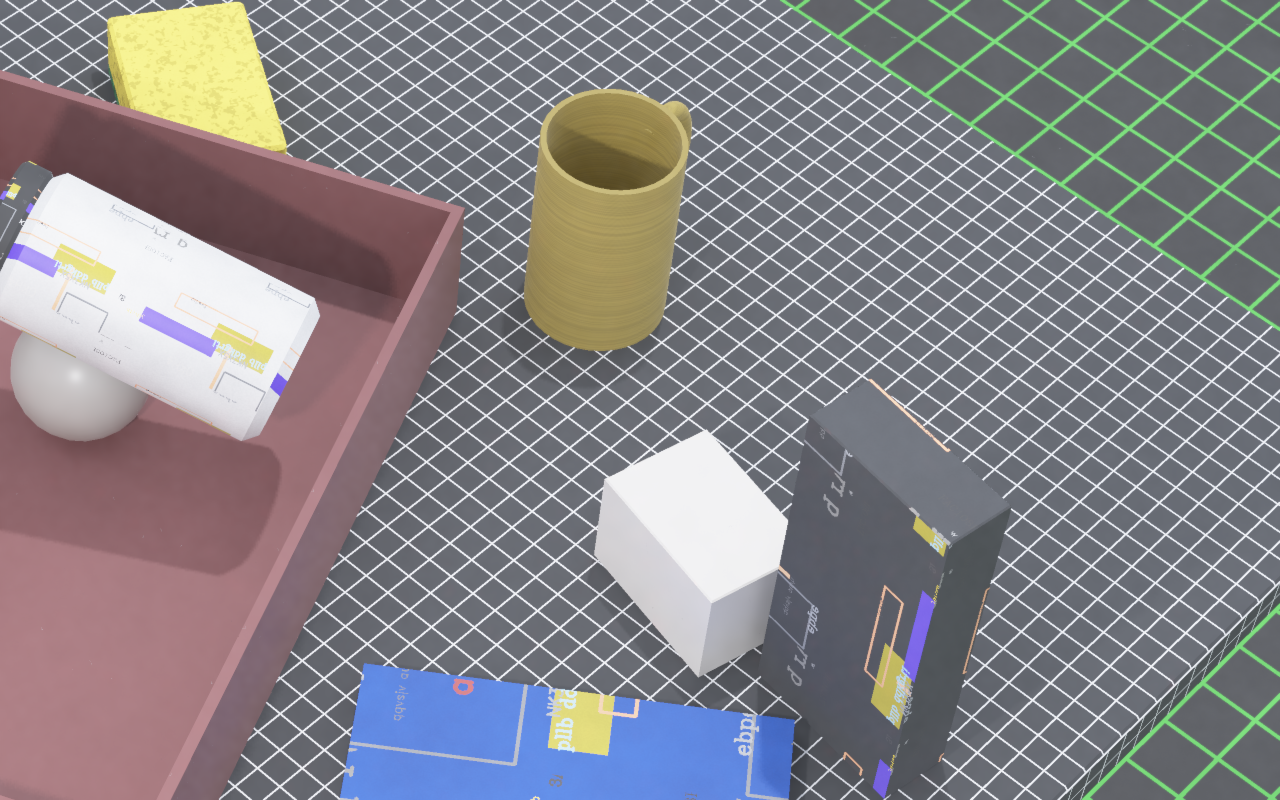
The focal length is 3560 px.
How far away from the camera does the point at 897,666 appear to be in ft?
5.09

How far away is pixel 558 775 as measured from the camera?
1.59 metres

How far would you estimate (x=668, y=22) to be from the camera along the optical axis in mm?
1939

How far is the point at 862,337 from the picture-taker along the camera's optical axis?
5.906 ft

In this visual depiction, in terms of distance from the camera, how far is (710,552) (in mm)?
1625

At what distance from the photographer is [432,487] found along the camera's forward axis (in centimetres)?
171.0

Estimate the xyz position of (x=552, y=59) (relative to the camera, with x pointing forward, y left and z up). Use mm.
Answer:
(1911, 47, 183)

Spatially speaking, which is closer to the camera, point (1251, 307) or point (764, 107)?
point (764, 107)

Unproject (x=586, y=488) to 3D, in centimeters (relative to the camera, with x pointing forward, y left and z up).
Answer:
(171.8, 2.6, -4.3)

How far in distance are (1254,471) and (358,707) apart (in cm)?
47.2

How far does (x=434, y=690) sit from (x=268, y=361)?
0.548ft

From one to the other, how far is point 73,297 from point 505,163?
0.33 metres

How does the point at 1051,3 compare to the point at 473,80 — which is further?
the point at 1051,3

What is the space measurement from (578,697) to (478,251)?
0.29m

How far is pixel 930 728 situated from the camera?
1.60 m

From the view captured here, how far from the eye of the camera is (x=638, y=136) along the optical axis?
5.760 ft

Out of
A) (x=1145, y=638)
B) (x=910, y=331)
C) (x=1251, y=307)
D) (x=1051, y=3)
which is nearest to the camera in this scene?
(x=1145, y=638)
